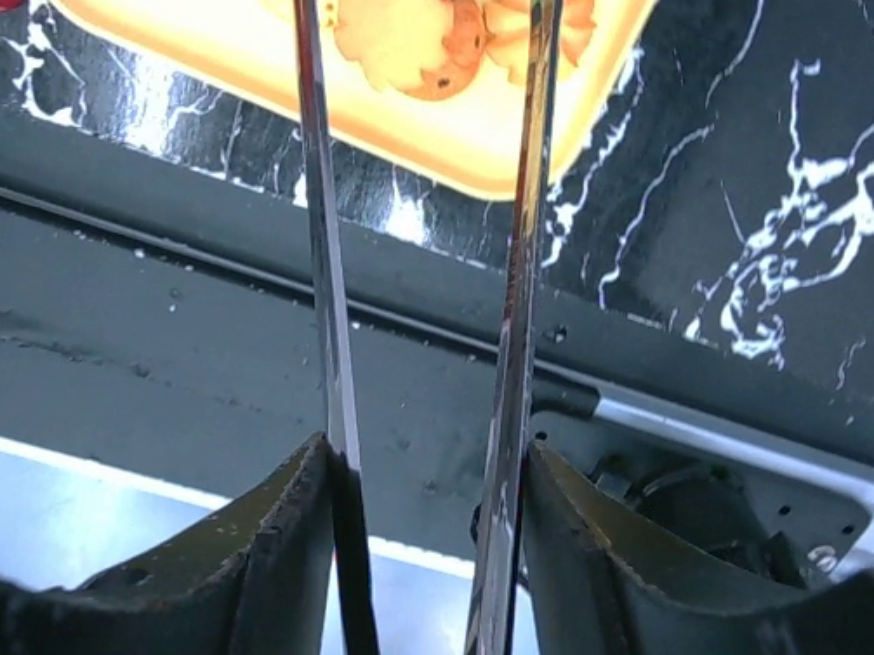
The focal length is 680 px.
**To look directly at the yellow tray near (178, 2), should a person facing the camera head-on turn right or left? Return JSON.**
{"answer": "right"}

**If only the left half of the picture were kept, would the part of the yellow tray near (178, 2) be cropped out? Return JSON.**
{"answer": "no"}

